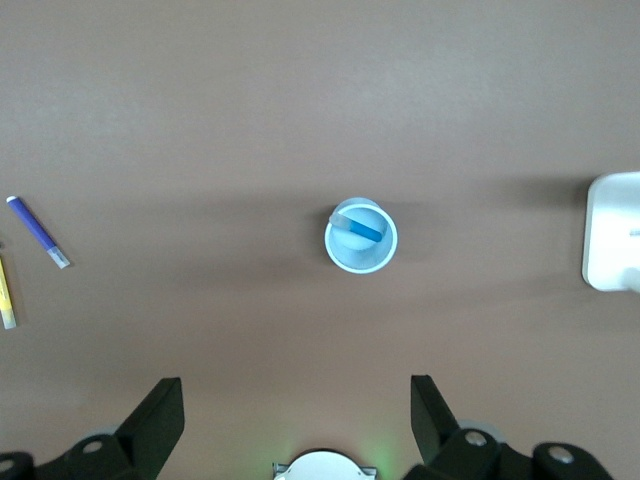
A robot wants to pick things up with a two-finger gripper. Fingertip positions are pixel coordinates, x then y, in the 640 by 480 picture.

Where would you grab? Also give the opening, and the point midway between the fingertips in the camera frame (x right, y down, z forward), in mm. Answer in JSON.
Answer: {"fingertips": [[356, 246], [356, 278]], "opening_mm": 46, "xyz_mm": [46, 28, 520]}

